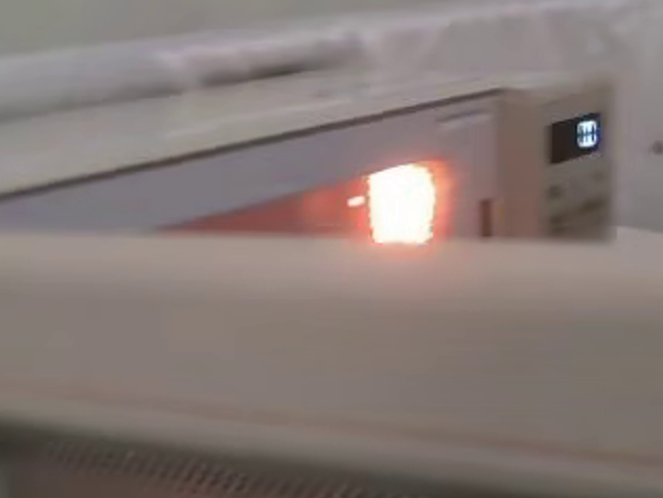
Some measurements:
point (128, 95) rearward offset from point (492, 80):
13 cm
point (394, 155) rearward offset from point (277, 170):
6 cm
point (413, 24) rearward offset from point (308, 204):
42 cm
